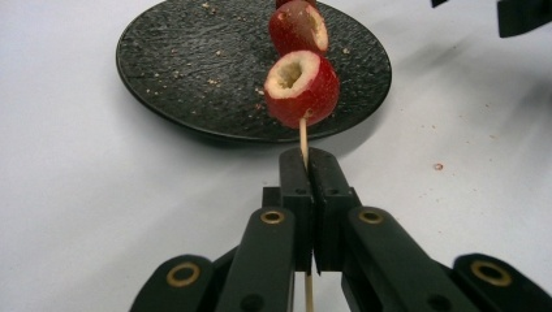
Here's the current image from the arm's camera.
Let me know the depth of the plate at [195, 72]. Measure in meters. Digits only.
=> 0.209
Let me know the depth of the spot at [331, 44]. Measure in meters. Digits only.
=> 0.256
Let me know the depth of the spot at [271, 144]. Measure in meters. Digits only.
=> 0.187
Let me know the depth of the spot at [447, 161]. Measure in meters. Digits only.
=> 0.195
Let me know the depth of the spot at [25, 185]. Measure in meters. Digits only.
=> 0.152
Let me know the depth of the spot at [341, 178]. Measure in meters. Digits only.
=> 0.085
